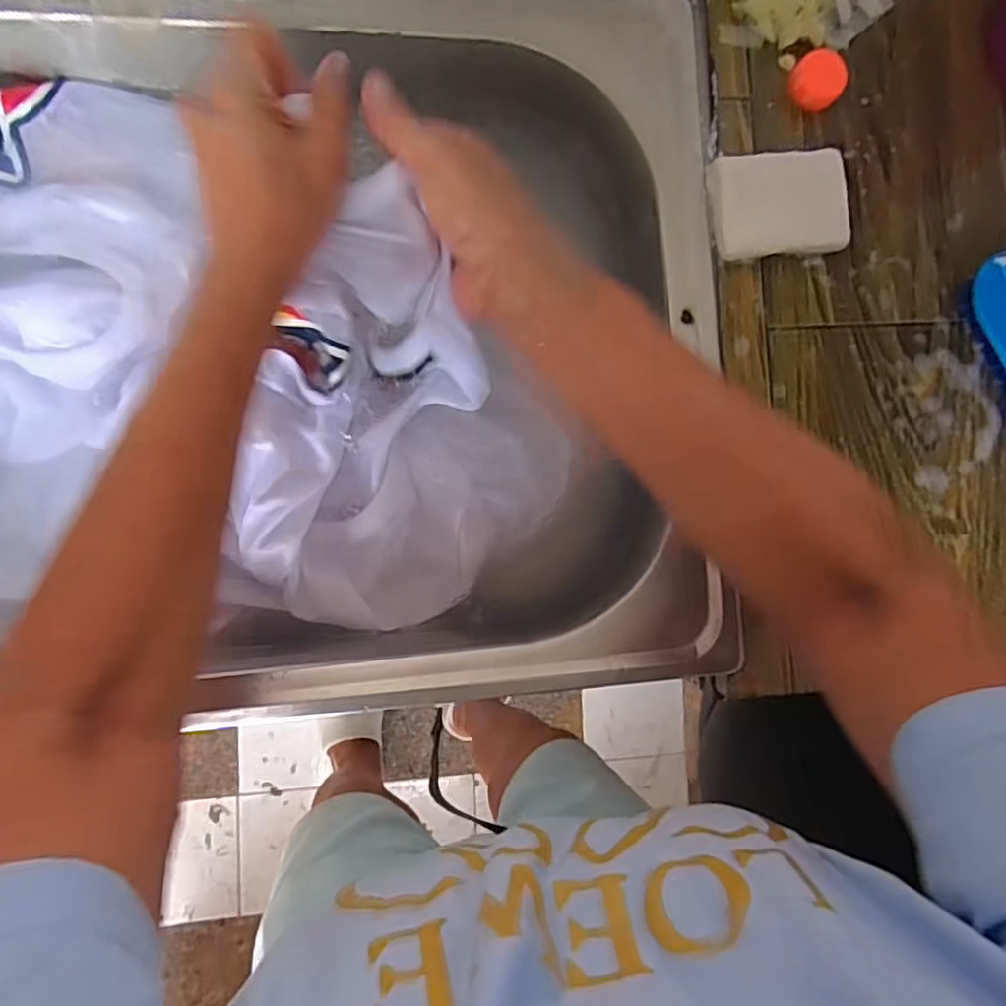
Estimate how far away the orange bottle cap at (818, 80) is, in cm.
40.2
